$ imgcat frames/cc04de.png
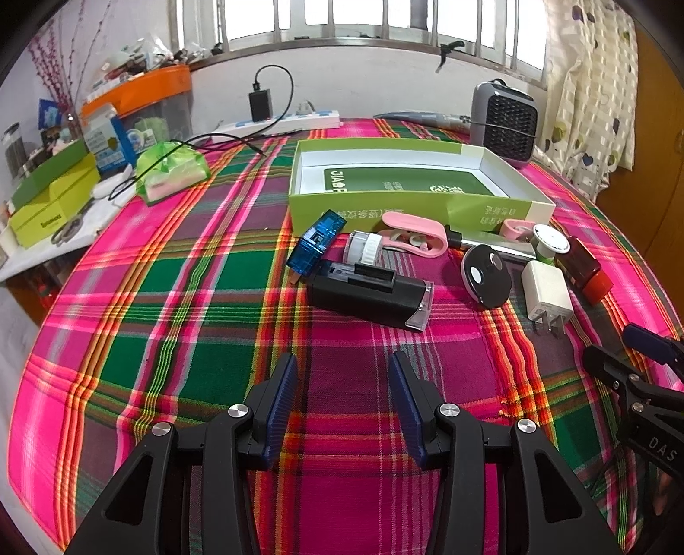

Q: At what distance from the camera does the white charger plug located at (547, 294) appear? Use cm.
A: 13.0 cm
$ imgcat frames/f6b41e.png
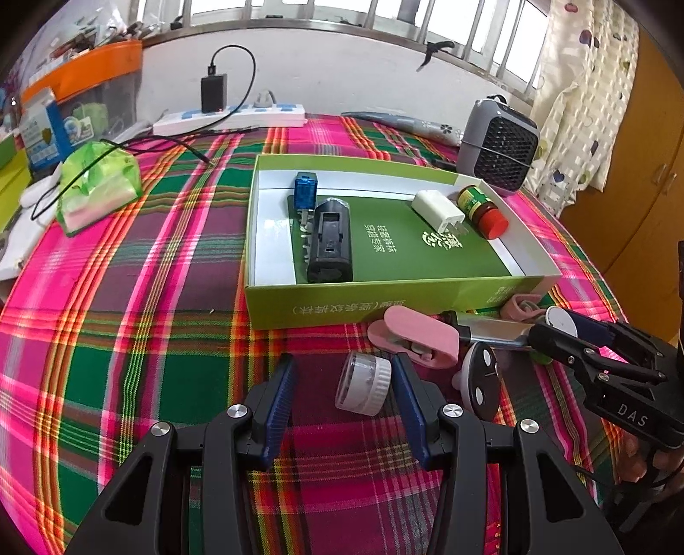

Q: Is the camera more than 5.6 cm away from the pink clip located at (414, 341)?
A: Yes
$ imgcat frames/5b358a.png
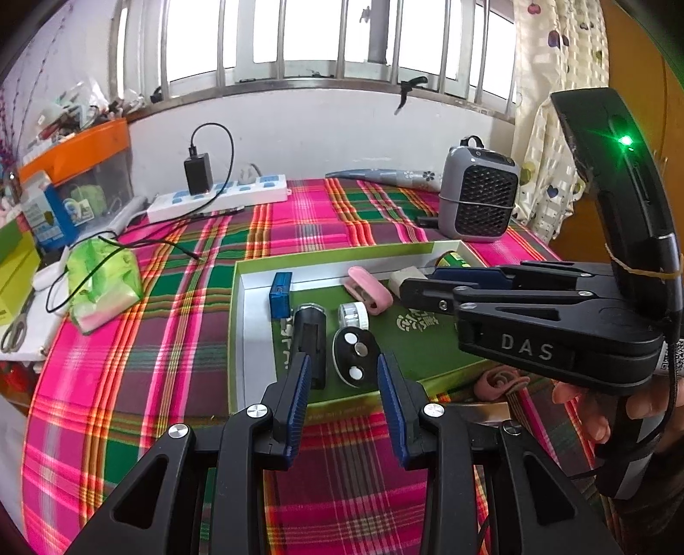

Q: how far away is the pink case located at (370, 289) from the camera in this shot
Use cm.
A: 22.5 cm
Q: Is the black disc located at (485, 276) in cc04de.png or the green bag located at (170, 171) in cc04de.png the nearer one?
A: The black disc
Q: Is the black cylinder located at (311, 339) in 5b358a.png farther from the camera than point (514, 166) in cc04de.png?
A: No
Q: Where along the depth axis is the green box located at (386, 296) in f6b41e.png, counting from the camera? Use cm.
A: 13.1 cm
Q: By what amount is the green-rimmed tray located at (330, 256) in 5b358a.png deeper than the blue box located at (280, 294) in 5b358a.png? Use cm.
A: 5.6 cm
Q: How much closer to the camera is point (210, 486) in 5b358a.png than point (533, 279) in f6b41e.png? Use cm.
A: 4.5 cm
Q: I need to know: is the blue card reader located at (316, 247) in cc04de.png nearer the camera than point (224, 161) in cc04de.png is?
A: Yes
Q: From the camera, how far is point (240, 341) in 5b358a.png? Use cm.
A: 19.5 cm
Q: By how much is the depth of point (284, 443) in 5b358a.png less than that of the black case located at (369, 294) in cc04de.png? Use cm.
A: 6.6 cm
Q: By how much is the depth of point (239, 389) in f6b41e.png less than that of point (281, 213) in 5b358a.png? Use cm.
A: 27.6 cm
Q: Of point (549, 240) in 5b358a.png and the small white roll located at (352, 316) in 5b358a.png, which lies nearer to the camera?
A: The small white roll located at (352, 316) in 5b358a.png
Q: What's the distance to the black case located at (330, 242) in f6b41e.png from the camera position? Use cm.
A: 15.6 cm
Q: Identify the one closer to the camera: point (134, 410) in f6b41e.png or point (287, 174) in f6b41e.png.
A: Point (134, 410) in f6b41e.png
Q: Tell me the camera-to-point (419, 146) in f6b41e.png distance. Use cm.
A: 41.2 cm
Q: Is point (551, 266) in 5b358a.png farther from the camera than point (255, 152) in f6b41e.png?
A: No
